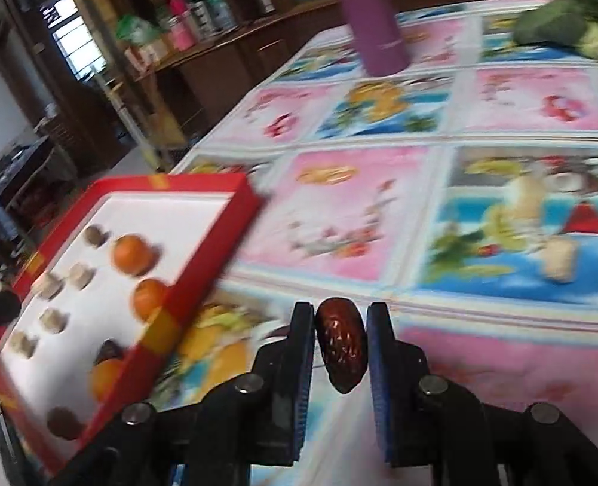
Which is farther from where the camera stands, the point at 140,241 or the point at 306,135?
the point at 306,135

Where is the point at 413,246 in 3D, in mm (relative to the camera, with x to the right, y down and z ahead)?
(66, 2, 207)

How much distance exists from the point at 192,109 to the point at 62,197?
8.197ft

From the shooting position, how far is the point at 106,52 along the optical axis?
1.854 meters

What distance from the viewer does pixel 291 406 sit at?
0.076m

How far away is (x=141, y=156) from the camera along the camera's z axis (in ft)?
10.413

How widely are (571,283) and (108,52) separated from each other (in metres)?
2.472

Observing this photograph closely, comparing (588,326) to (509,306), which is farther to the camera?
(509,306)

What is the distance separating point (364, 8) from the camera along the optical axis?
13.47 inches

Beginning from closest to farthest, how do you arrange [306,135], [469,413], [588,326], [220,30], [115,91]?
[469,413] < [588,326] < [306,135] < [220,30] < [115,91]

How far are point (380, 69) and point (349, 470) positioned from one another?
1.318 ft

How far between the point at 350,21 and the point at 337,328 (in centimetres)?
38.0

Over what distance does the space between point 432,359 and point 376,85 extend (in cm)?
32.6

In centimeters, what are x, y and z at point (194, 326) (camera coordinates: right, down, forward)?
(-7.1, 5.6, 23.7)

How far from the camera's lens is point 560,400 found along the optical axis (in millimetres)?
114

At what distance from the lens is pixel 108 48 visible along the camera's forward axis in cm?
181.4

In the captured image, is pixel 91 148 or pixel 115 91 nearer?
pixel 115 91

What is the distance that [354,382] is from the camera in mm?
113

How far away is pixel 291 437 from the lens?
6.8 centimetres

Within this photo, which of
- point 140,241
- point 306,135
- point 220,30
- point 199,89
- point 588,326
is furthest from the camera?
point 199,89

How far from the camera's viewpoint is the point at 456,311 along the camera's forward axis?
0.167 metres

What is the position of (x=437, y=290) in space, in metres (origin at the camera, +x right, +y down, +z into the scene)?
(0.071, 0.025, 0.180)

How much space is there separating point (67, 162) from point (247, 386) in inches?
160.83
